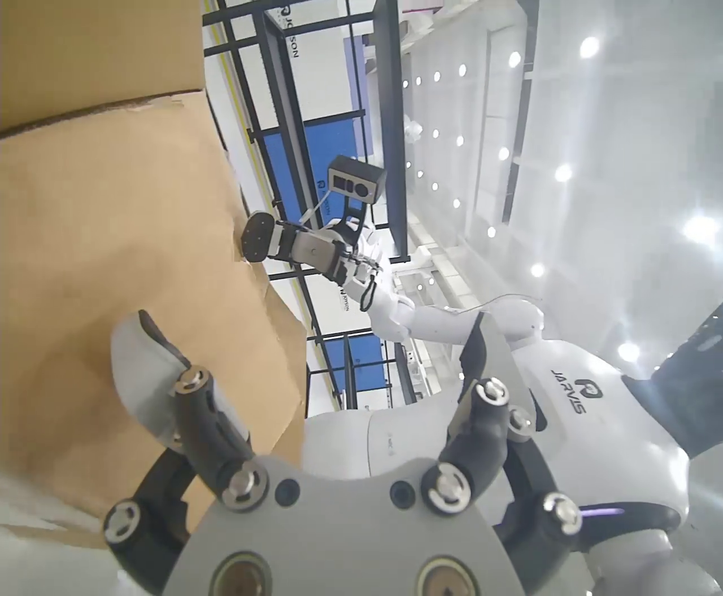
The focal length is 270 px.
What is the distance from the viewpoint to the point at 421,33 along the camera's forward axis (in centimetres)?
449.0

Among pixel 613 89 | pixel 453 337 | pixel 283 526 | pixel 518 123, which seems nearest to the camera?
pixel 283 526

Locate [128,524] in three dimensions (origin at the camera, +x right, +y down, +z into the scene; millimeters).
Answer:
(-54, 55, 62)

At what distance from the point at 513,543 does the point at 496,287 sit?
6140 millimetres

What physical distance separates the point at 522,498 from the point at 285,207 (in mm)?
3164

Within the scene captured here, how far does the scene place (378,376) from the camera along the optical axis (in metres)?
3.659

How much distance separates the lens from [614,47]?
2.884 metres

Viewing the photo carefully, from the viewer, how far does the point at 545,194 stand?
441.6 centimetres

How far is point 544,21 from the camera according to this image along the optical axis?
3523 millimetres

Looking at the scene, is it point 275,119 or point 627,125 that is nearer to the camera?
point 275,119

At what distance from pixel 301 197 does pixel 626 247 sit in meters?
4.722

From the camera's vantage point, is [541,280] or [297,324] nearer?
[297,324]

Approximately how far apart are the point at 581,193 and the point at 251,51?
470.5cm

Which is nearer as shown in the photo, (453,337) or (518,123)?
(453,337)

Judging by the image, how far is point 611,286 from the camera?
370.5 centimetres

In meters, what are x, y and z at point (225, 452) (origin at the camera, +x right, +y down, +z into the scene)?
(-0.030, 0.037, 0.065)

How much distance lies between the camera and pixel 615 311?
3.687 meters

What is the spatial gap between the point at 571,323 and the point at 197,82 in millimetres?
5755

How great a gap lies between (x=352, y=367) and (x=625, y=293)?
167.90 inches

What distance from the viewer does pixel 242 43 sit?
903 millimetres

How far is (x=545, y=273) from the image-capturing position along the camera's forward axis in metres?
4.698

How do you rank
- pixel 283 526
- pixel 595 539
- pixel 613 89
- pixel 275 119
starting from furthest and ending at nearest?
pixel 613 89
pixel 275 119
pixel 595 539
pixel 283 526

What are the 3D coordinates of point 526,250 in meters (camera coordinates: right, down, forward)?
(3.396, -0.974, 4.965)
